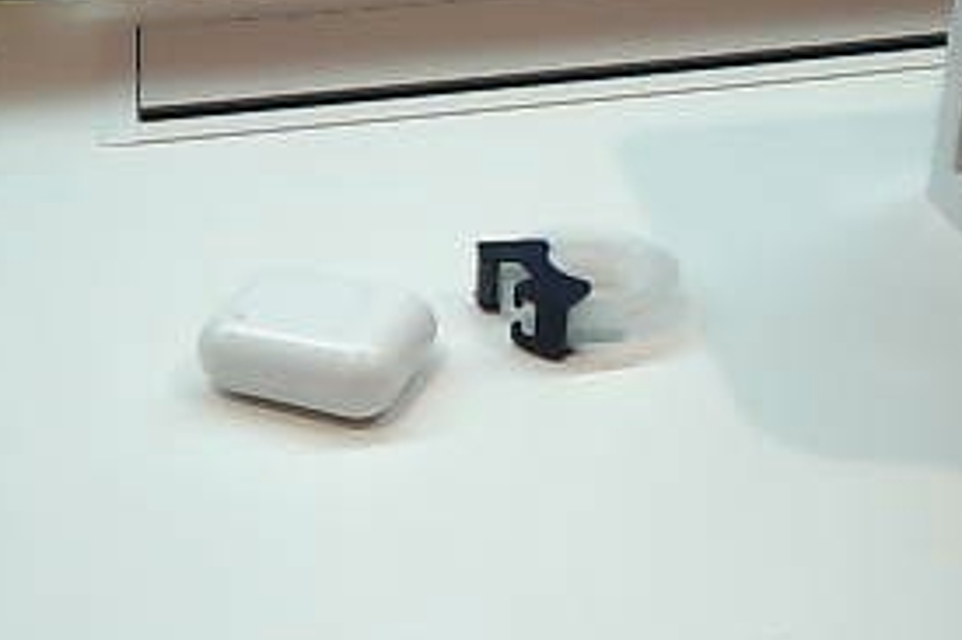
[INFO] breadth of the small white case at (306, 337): 3.5 cm
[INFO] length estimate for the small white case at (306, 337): 5.4 cm
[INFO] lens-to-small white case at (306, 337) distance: 39.4 cm
